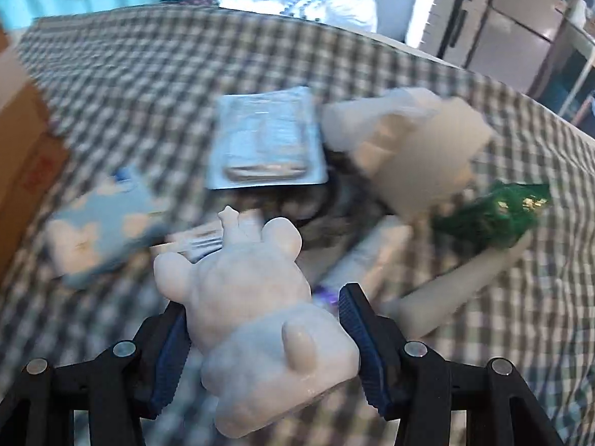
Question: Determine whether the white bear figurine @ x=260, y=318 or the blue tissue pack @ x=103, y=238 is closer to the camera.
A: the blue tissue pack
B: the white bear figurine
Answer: B

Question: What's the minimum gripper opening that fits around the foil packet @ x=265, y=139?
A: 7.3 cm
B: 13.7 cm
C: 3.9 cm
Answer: A

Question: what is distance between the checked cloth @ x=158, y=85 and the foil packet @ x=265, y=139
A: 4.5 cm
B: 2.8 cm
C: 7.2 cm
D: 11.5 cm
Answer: D

